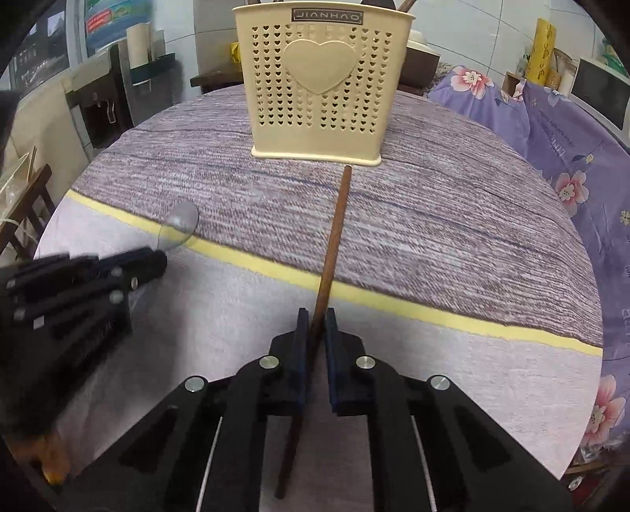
| the surface at (190, 226) ↔ the surface at (450, 140) distance | 35.9 cm. |
| range to the surface at (407, 383) | 7.4 cm. |
| camera-nearest of the surface at (380, 168) and the surface at (190, 226) | The surface at (190, 226). |
| the surface at (407, 383)–the surface at (363, 235) distance | 11.4 cm. |
| depth order the surface at (450, 140) vs the surface at (363, 235) - farther | The surface at (450, 140). |
| nearer the camera, the surface at (127, 284) or the surface at (415, 247) | The surface at (127, 284). |
| distance the surface at (415, 247) to the surface at (127, 284) | 18.7 cm. |
